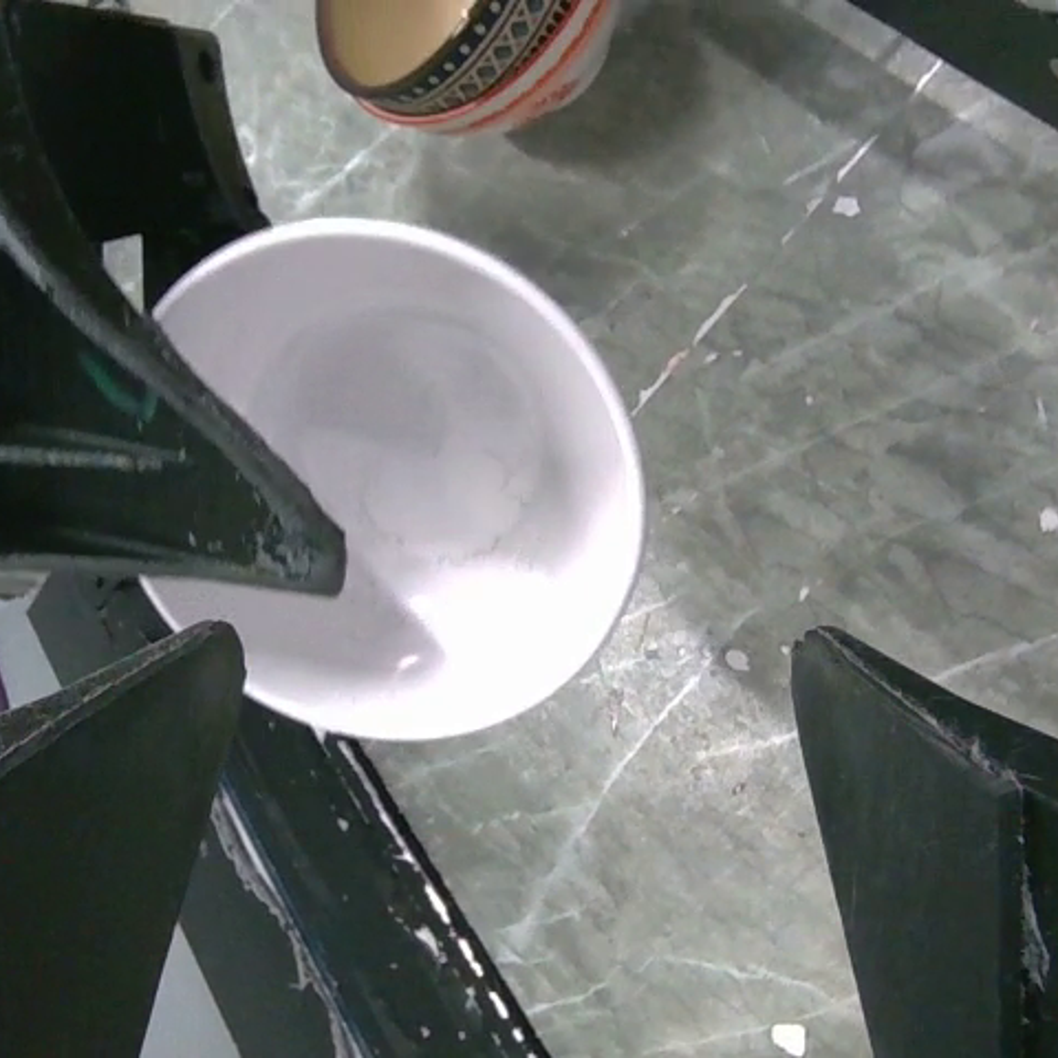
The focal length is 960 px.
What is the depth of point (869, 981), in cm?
11.5
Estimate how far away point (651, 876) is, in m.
0.296
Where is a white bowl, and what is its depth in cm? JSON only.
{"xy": [395, 358], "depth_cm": 19.5}
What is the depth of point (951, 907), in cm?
9.1
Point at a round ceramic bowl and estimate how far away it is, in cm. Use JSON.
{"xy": [415, 54], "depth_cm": 28.4}
